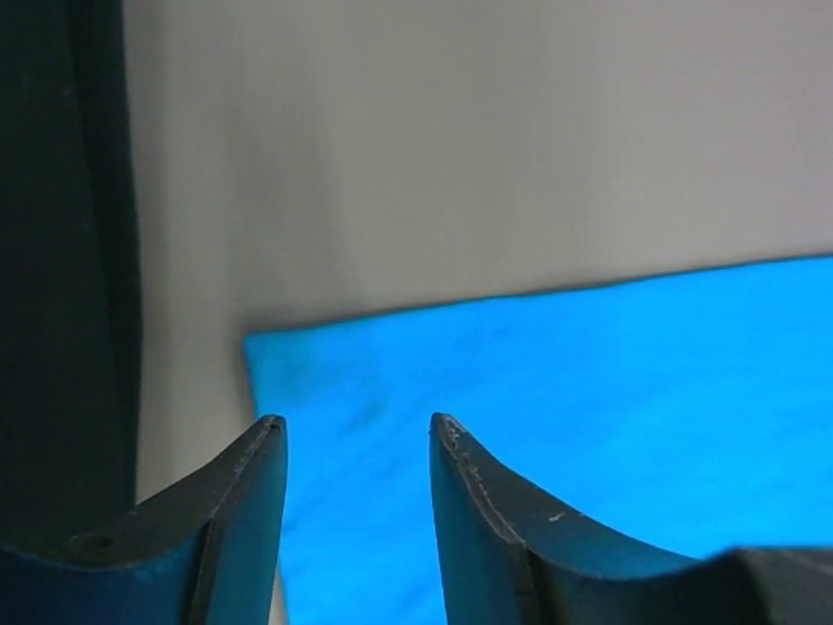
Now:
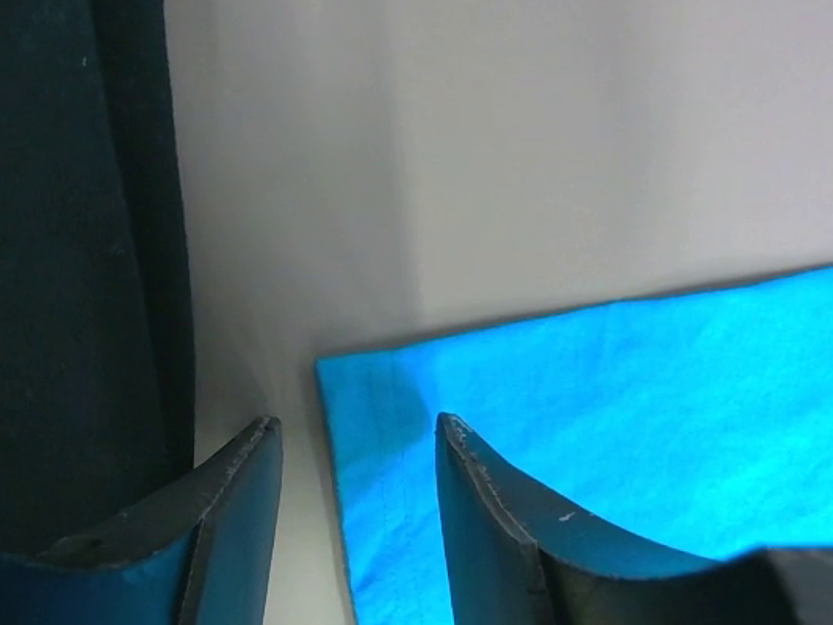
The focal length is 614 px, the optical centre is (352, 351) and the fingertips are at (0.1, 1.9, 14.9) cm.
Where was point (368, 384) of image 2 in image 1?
[288, 359]
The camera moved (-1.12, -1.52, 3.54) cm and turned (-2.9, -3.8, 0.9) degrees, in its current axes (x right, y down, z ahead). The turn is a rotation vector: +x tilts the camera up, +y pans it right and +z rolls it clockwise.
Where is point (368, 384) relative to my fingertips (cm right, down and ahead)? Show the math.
Match in image 1: (288, 359)
Lens distortion: small
Without the rotation = (288, 359) rotated by (2.9, 3.8, -0.9) degrees = (329, 329)
Disparity in y = 329 - 384 = -55 px
Pixels from centre = 329 - 351 = -22 px
Depth = (focal length · move down - pixels from centre · move ahead) / disparity = (614 · (-1.52) - (-22) · 3.54) / (-55) = (-933.28 - (-77.88)) / (-55) = -855.4 / (-55) = 15.6 cm
Right of the camera = (x - centre x) · depth / focal length = (368 - 352) · 15.6 / 614 = 0.4 cm
Down from the camera = (y - centre y) · depth / focal length = (384 - 351) · 15.6 / 614 = 0.8 cm
Offset = (right, down, depth) - fingertips = (0.4, 0.8, 15.6) - (0.1, 1.9, 14.9) = (0.3, -1.1, 0.7) cm
Would closing now pinch that exact spot? maybe
